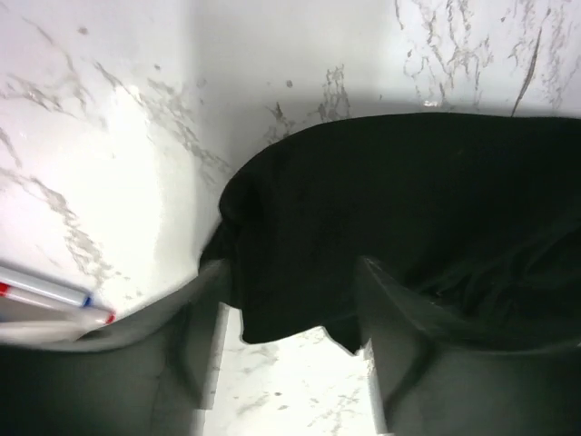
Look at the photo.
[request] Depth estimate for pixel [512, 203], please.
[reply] Close to 280 mm.
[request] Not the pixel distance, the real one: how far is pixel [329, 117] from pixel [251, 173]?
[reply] 68 mm
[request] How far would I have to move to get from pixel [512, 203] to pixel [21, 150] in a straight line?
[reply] Around 343 mm, point to point.
